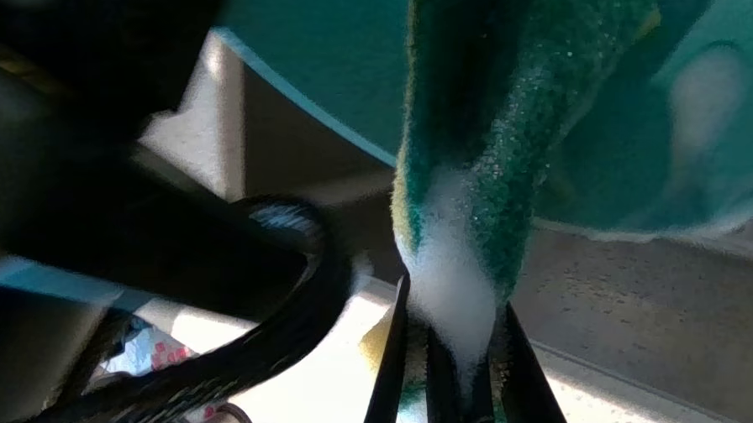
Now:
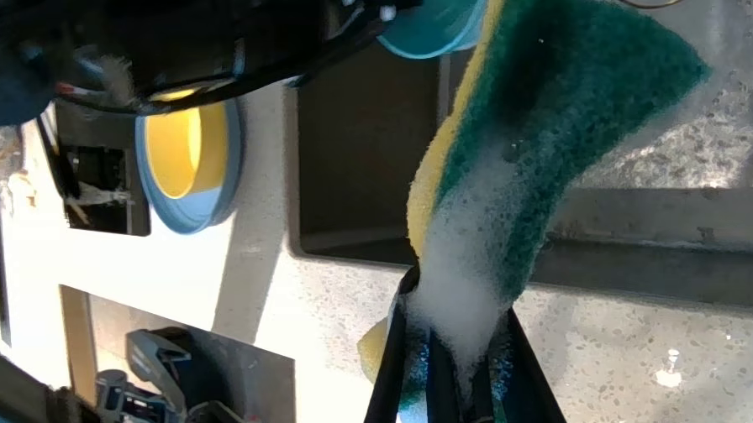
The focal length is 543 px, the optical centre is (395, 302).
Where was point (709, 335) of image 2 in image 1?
out of view
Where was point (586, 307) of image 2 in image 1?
out of view
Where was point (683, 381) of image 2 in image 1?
out of view
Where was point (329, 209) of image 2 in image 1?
[288, 157]
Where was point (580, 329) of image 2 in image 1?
out of view
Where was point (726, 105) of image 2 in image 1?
out of view
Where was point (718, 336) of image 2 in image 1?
out of view
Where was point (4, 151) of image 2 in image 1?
out of view
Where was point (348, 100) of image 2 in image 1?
out of view
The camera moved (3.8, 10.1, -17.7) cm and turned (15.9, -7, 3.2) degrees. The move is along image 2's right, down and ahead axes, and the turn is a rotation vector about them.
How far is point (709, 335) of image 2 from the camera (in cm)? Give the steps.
Same point in image 1: out of view, so can't triangulate
Estimated depth ≈ 28.8 cm
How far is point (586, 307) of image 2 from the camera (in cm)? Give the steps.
Same point in image 1: out of view, so can't triangulate
Estimated depth ≈ 33.0 cm
